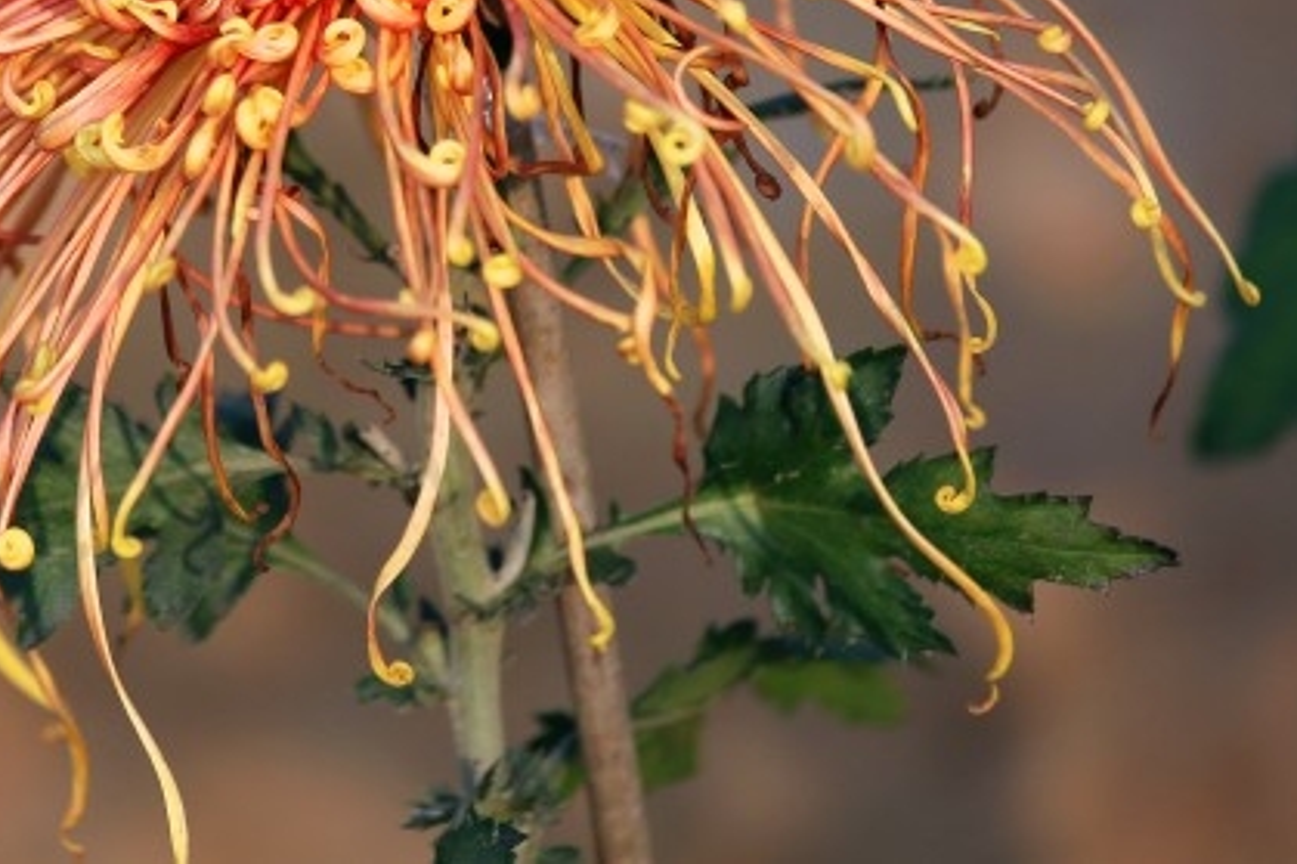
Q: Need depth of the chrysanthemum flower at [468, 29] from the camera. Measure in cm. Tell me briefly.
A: About 48.6 centimetres from the camera.
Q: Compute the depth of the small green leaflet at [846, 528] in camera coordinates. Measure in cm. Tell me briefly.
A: The depth is 49.7 centimetres.
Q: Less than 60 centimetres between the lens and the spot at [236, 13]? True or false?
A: true
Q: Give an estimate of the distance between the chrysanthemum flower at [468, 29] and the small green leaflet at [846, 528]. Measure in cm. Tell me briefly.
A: Straight line: 7.0 centimetres.
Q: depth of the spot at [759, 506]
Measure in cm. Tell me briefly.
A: It's roughly 50.8 centimetres from the lens.
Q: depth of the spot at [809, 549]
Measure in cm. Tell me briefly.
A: Around 49.9 centimetres.
